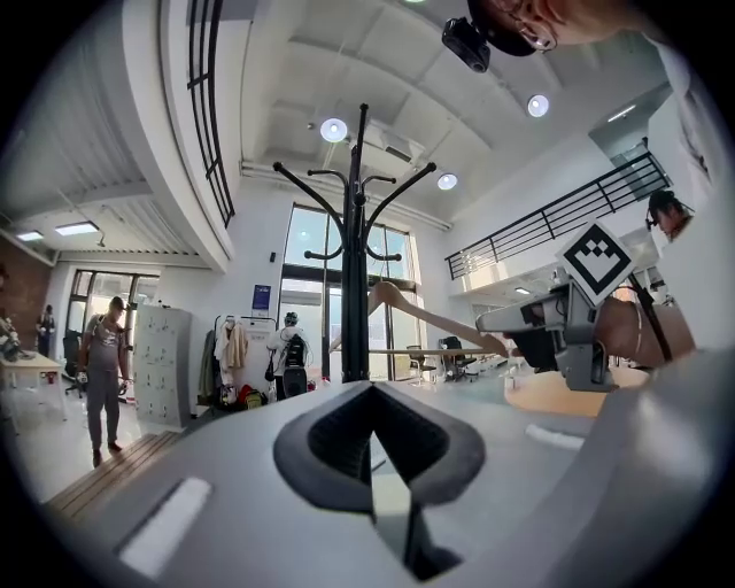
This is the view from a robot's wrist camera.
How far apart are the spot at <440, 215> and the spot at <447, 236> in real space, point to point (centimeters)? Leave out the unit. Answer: 76.6
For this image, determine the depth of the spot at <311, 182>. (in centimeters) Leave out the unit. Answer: 339.3
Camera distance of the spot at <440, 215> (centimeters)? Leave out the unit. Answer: 520.2
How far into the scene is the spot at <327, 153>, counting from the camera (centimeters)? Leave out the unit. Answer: 313.7
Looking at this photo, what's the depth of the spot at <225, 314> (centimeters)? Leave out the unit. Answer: 234.6
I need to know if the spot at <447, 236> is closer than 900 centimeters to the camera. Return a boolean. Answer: true
